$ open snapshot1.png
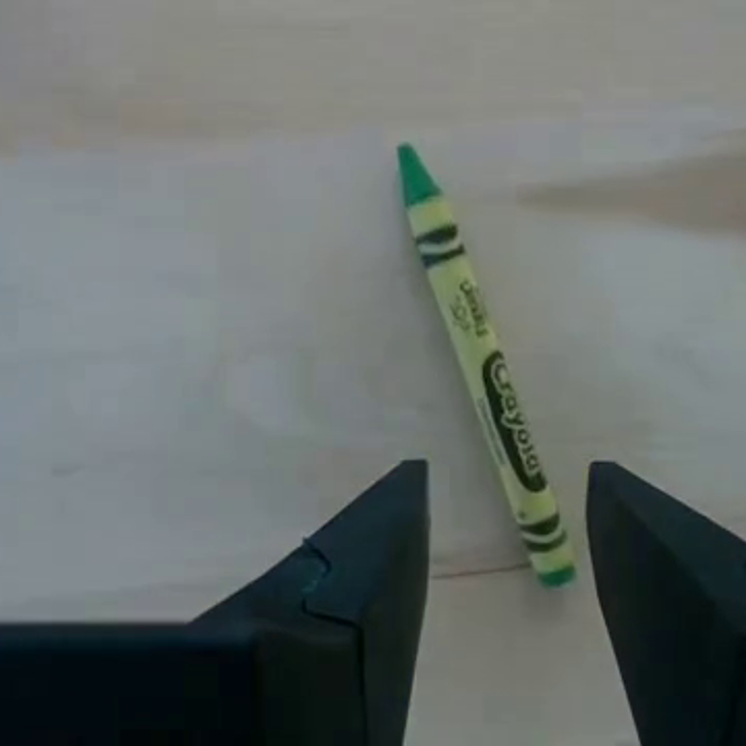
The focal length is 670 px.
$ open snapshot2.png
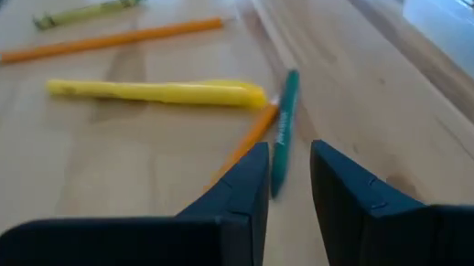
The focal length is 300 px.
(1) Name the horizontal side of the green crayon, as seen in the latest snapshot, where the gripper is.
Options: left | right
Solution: right
